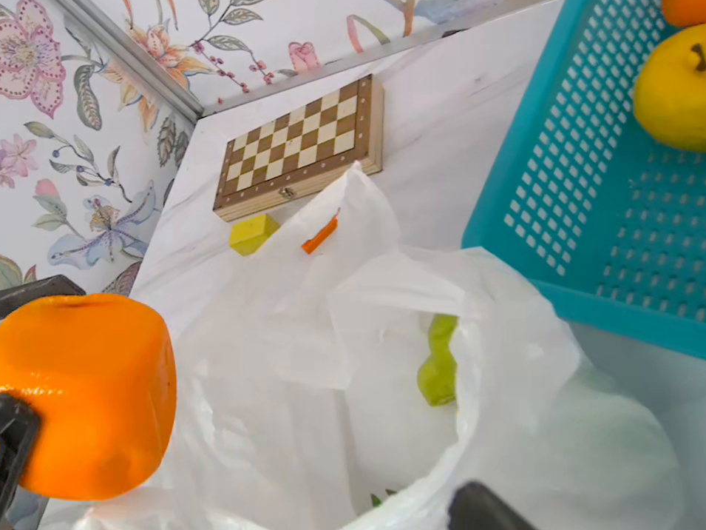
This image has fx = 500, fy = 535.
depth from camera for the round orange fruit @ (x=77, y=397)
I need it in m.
0.141m.
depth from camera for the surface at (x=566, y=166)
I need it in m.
0.425m.
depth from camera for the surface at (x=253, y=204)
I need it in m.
0.653m.
